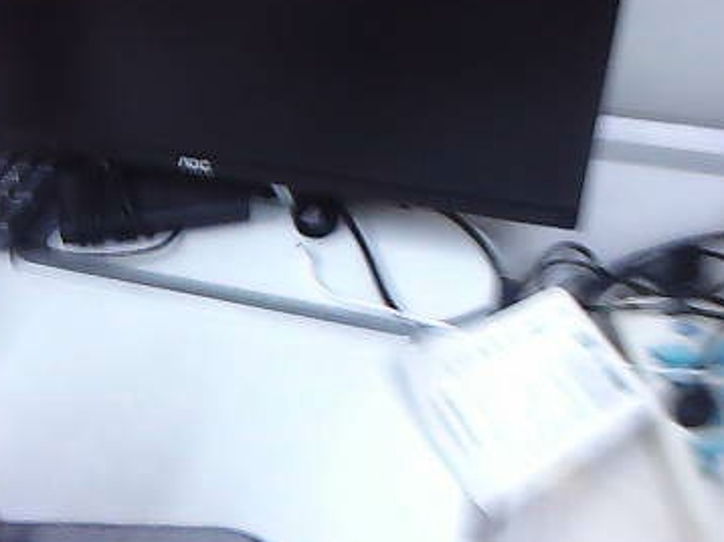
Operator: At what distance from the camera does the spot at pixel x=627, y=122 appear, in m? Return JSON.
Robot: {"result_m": 0.702}
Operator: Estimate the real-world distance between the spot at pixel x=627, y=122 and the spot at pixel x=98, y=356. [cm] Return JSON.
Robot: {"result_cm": 43.0}
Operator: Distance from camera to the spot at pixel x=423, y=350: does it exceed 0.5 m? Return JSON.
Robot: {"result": true}
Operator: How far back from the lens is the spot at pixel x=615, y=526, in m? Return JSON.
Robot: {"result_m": 0.611}
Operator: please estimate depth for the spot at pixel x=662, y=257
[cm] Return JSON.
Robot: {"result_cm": 71.8}
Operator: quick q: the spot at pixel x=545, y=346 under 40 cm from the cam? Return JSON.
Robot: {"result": false}
